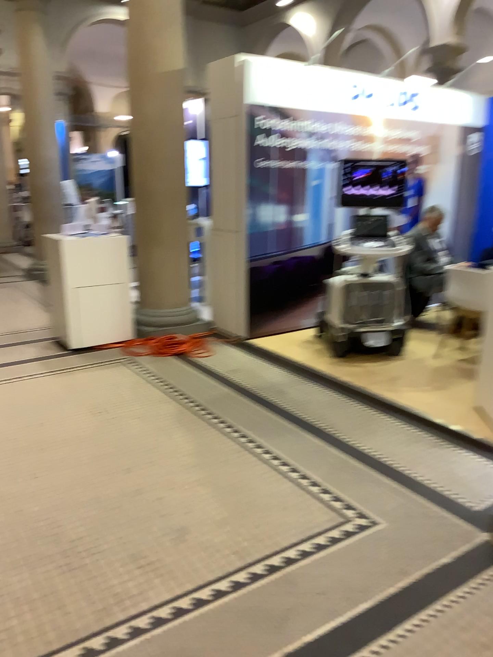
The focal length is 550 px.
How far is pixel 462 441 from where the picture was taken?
3129 mm

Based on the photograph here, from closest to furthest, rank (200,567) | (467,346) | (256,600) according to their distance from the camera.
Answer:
1. (256,600)
2. (200,567)
3. (467,346)

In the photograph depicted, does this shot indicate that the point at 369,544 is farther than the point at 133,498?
No

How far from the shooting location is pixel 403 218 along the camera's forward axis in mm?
4414

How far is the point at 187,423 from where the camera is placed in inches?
133

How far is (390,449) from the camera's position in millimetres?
3039

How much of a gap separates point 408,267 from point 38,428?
3010 mm

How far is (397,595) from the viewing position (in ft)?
6.42

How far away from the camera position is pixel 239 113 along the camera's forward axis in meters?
4.63

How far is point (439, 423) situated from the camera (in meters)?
3.33

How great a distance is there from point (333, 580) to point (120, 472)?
1249mm

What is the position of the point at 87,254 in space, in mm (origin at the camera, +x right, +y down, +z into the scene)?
(-1387, -590, 4785)

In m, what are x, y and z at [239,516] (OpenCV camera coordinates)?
(-0.03, 0.87, 2.42)

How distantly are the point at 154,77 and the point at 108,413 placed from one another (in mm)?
3128

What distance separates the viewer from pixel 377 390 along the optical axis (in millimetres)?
3879

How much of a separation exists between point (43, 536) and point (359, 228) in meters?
3.27

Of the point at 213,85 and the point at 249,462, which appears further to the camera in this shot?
the point at 213,85

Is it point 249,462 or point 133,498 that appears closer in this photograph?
point 133,498

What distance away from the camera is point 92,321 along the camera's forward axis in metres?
4.91

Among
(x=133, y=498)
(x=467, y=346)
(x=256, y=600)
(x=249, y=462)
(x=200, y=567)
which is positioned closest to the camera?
(x=256, y=600)

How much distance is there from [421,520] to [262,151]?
11.3ft

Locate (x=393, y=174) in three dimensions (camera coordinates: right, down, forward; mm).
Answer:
(1195, -1190, 4422)

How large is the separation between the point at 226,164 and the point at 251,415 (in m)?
2.43
